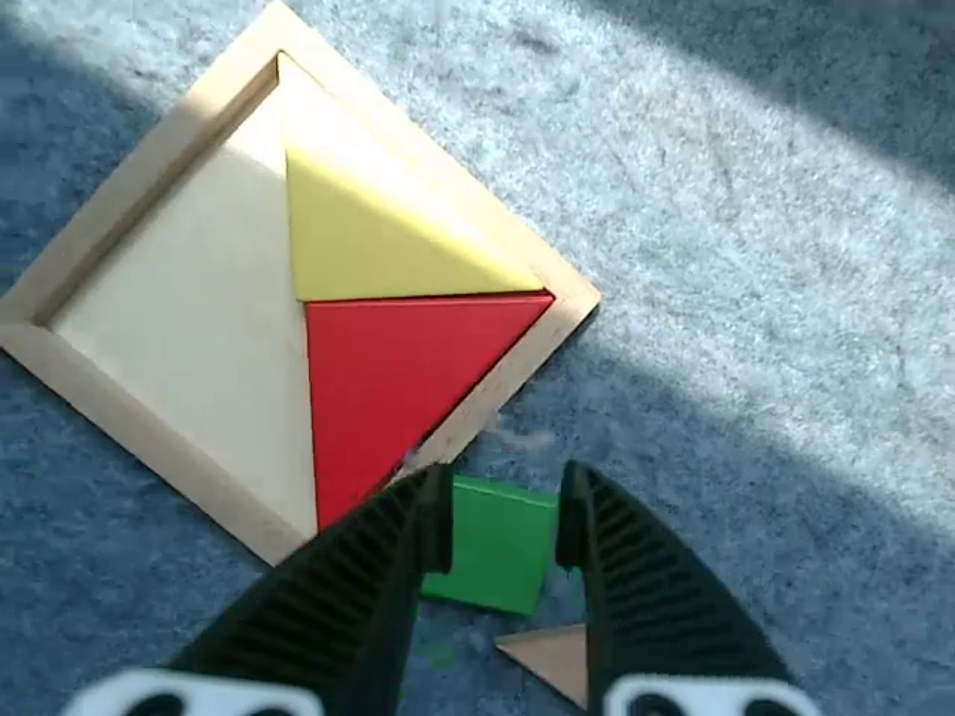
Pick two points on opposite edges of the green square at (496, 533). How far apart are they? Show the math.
Real size ~ 3.4 cm
Edges: (480, 605), (507, 485)
Size in pixels = sqrt((507 - 480)**2 + (605 - 485)**2) = 123 px
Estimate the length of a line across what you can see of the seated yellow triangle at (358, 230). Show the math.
Real size ~ 4.6 cm
Edges: (299, 297), (411, 171)
Size in pixels = sqrt((411 - 299)**2 + (297 - 171)**2) = 169 px
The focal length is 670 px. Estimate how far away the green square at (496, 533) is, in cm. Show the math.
Distance = focal length * real size / size in pixels = 670 * 3.4 / 123 = 18.5 cm
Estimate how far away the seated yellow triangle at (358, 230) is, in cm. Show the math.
Distance = focal length * real size / size in pixels = 670 * 4.6 / 169 = 18.2 cm
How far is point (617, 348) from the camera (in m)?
0.197
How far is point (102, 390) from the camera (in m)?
0.185
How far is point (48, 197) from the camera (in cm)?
18.8
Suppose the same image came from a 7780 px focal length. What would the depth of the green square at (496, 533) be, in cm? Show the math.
Distance = focal length * real size / size in pixels = 7780 * 3.4 / 123 = 215.1 cm
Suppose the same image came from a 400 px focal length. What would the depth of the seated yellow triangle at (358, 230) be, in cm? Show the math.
Distance = focal length * real size / size in pixels = 400 * 4.6 / 169 = 10.9 cm
